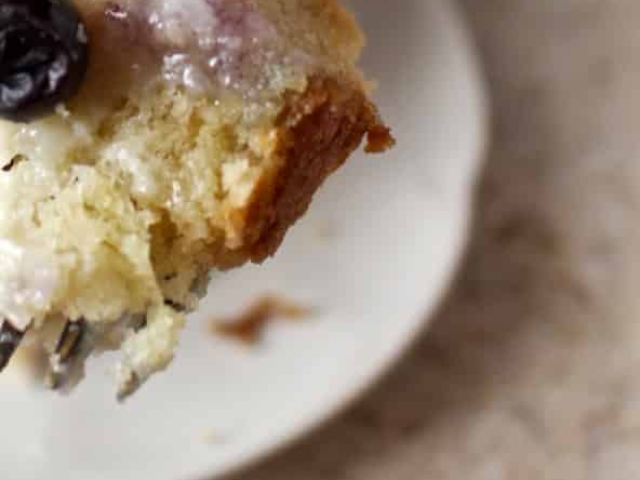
The estimated depth of the blueberry located at (15,45) from the camera is 0.219 meters.
The scene depth at the cake crumb located at (260,318) is 0.291 meters.
Point (244,57) has a depth from the camera of 0.226 meters.
